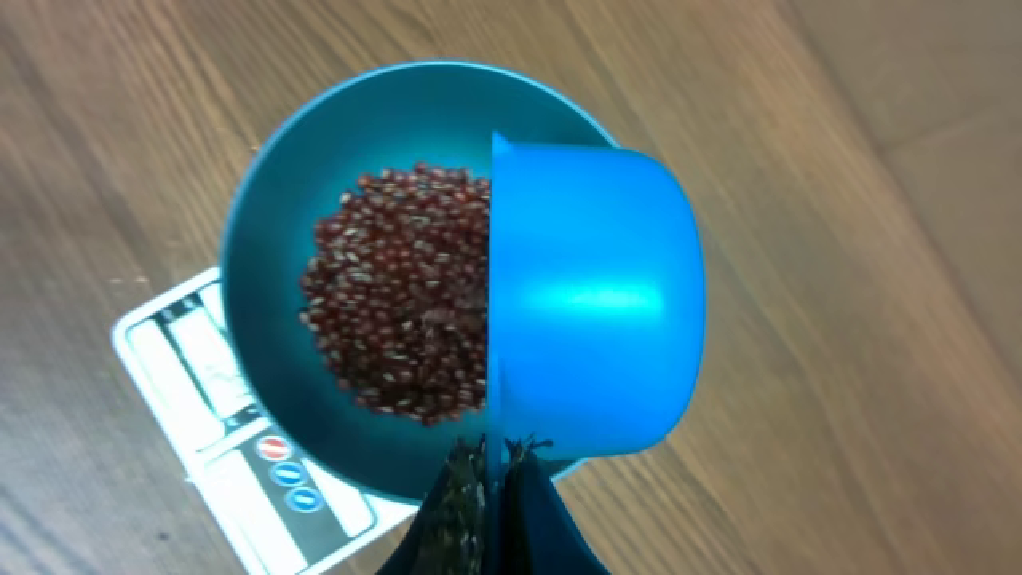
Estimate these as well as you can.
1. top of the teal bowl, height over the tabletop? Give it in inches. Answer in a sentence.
It reaches 4.0 inches.
